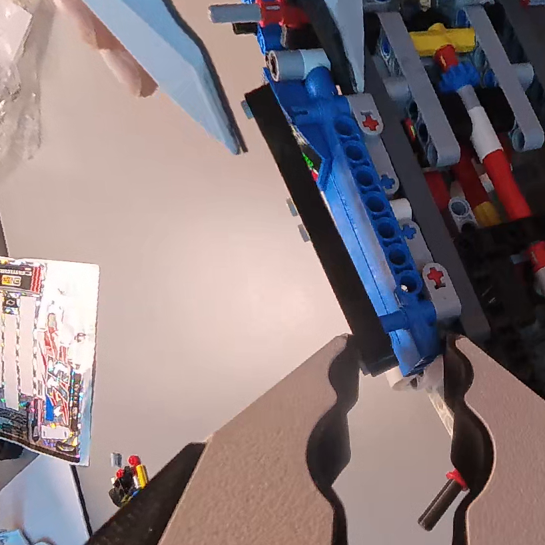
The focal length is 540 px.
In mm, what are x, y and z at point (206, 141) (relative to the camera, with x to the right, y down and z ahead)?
(-35, -76, 387)

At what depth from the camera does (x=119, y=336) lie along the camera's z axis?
0.44m

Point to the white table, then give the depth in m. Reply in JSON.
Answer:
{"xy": [178, 250], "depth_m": 0.399}

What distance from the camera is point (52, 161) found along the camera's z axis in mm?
541

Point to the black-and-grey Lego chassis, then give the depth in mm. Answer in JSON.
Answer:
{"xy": [490, 195], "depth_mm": 173}

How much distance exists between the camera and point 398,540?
0.24 m

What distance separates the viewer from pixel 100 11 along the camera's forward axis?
15.3 centimetres

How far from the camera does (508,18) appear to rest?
0.19 m

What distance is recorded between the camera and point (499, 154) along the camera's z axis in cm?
16.7

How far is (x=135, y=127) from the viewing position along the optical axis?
44.9 centimetres

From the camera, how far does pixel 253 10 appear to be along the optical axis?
191mm
